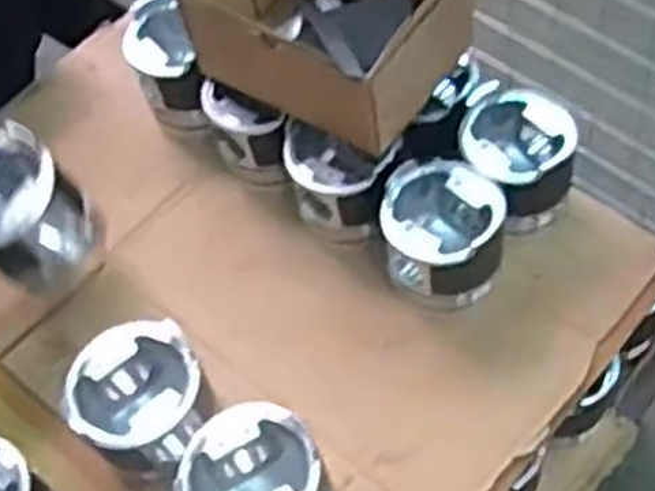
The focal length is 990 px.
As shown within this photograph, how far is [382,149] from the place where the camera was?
2.692ft

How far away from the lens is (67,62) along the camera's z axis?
1.11m

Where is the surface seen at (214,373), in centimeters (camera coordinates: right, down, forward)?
(-9.4, 10.8, 85.0)

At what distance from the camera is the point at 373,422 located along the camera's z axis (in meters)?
0.81

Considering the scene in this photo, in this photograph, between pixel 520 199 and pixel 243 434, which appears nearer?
pixel 243 434

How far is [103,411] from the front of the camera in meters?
0.79

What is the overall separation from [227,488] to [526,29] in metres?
0.44

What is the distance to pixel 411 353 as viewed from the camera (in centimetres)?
83.2

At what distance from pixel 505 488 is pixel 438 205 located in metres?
0.24

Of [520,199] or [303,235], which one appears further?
[303,235]

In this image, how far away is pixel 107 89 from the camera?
1075 mm

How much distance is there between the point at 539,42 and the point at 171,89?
0.34m

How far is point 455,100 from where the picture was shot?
2.879ft

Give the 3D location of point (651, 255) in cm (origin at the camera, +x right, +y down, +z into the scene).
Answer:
(28.8, 0.9, 86.4)

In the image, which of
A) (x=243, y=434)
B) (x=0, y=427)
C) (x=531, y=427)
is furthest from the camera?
(x=0, y=427)

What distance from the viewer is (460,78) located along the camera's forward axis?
34.82 inches

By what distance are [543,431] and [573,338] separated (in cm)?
8.4

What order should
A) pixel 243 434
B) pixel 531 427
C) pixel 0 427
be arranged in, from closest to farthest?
pixel 243 434 < pixel 531 427 < pixel 0 427

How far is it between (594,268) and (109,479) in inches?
17.82

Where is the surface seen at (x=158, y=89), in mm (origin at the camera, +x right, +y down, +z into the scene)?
(-156, -146, 948)

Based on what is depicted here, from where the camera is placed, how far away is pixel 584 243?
0.87 m

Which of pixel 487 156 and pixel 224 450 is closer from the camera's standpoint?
pixel 224 450

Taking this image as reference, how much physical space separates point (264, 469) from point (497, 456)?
0.18m
